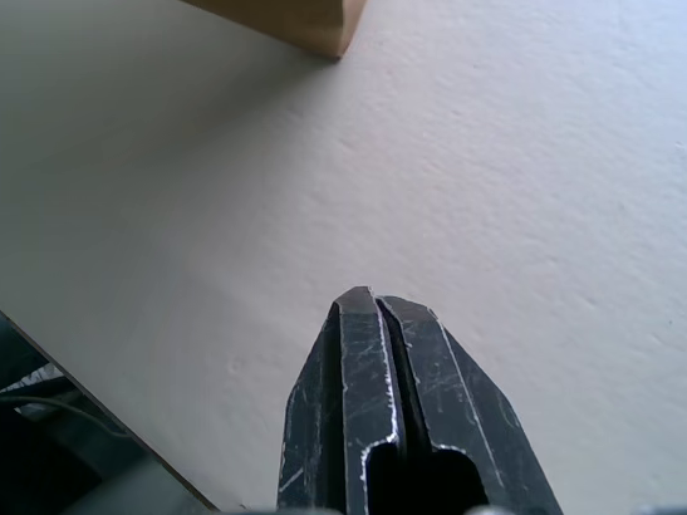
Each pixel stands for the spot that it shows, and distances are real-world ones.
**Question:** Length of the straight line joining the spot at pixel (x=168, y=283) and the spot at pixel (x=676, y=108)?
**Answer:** 15 cm.

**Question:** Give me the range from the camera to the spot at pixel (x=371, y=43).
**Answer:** 16 cm.

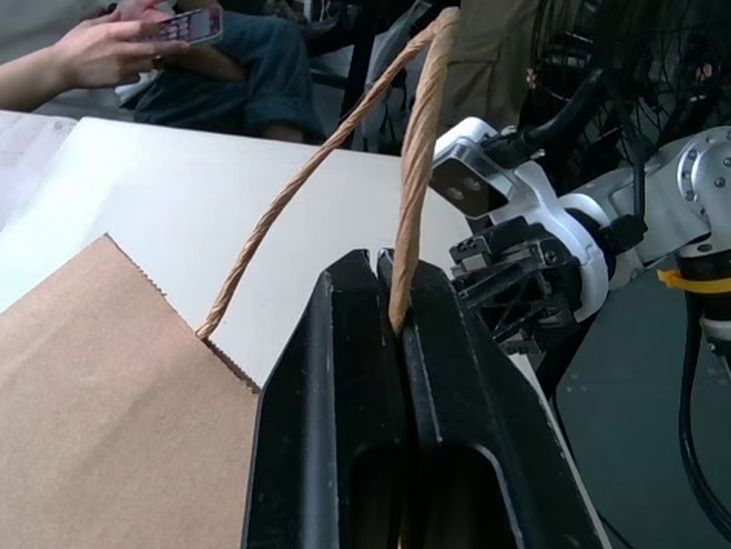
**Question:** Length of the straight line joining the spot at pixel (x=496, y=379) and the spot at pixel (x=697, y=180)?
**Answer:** 29 cm.

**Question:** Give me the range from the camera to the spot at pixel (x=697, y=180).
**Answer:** 31 cm.

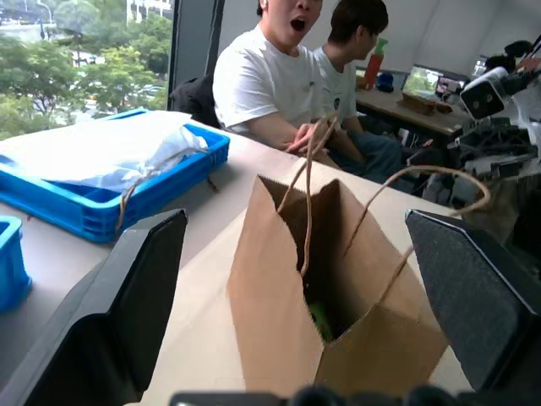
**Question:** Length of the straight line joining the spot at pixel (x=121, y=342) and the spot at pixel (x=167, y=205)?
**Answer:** 46 cm.

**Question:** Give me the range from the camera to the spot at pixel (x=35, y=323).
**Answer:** 29 cm.

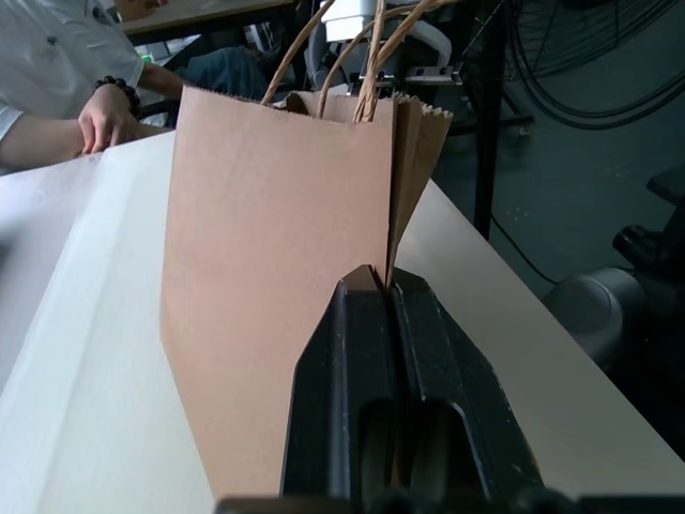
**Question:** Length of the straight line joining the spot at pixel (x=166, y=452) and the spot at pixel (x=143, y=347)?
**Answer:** 9 cm.

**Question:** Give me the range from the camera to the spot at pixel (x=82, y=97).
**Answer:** 90 cm.

